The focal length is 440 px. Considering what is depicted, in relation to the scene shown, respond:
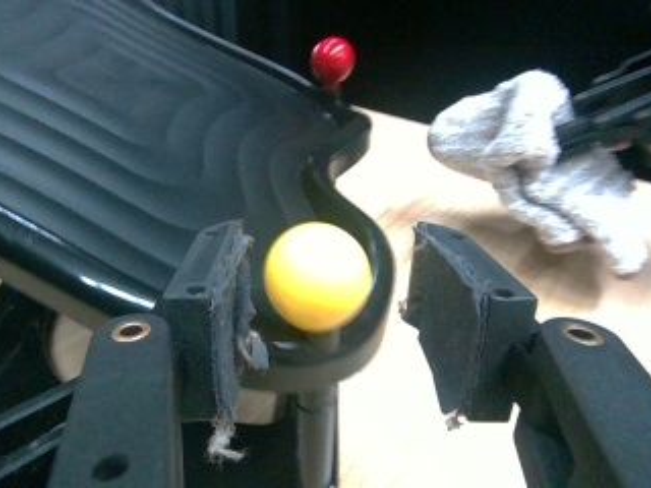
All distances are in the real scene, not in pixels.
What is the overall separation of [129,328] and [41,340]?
0.258 meters

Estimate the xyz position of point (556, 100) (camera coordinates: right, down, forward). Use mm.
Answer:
(158, -99, 317)

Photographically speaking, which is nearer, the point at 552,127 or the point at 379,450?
the point at 379,450

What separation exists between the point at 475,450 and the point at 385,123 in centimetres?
49.3

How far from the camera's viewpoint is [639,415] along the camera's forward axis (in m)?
0.056

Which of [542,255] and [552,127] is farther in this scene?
[542,255]

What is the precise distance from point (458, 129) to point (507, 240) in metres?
0.120

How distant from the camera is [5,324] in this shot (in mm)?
272

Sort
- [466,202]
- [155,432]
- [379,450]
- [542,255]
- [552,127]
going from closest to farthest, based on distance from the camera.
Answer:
1. [155,432]
2. [379,450]
3. [552,127]
4. [542,255]
5. [466,202]

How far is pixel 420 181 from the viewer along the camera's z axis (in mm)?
490

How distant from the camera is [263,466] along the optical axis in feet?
0.705

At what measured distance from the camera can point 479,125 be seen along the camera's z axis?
0.332m

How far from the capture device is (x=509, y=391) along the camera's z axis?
78 millimetres

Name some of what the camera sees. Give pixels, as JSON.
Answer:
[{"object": "yellow ball", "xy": [320, 277]}]

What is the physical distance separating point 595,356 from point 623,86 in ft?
1.048

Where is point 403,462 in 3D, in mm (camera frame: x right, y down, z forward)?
(39, 112, 228)

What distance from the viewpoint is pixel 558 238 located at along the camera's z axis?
0.328 m

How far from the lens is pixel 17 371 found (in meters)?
0.248
